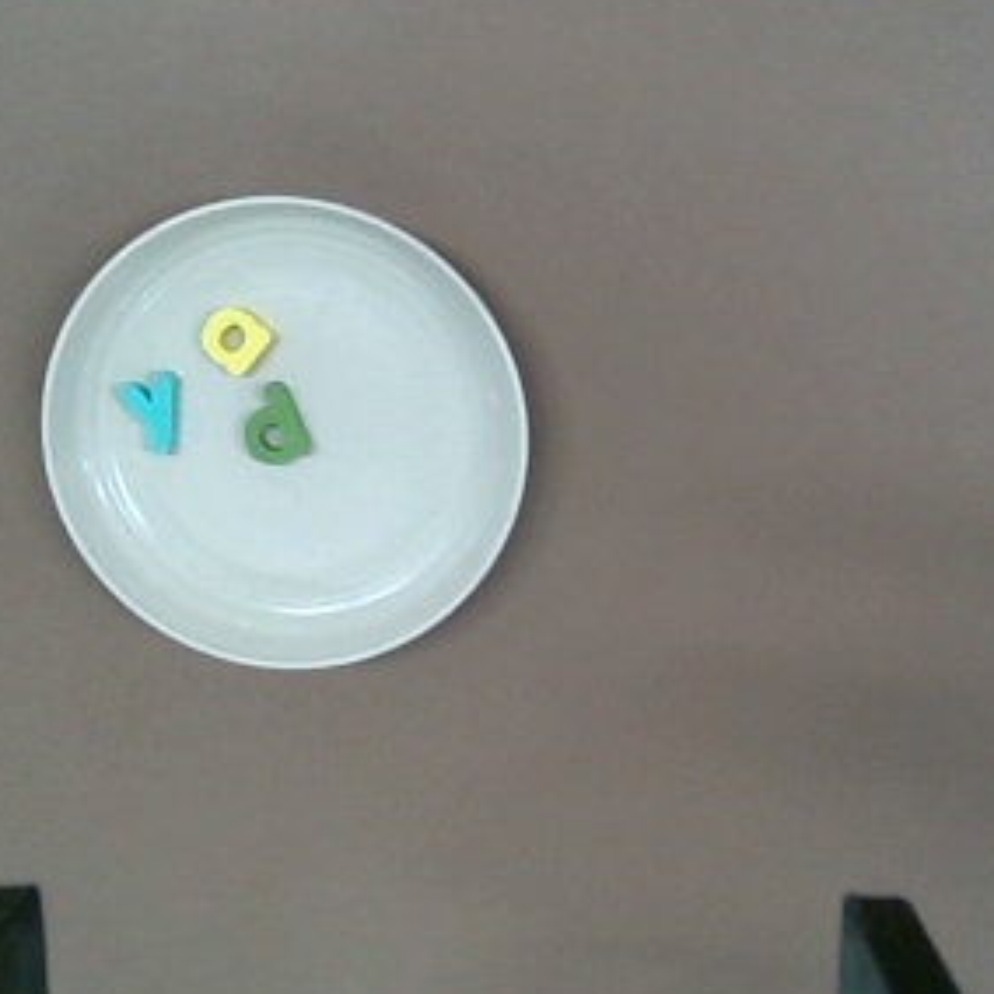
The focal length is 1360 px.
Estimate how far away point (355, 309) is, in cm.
56.0
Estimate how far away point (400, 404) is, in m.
0.57
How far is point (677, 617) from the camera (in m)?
0.60
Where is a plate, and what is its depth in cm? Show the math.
Pixel: (299, 498)
Endpoints: (43, 432), (526, 432)
Span in the image = 526 − 43 = 483 px
True span ≈ 19.9 cm
Distance from the camera = focal length × true span ÷ span in the image = 1360 × 19.9 ÷ 483 = 56.0 cm
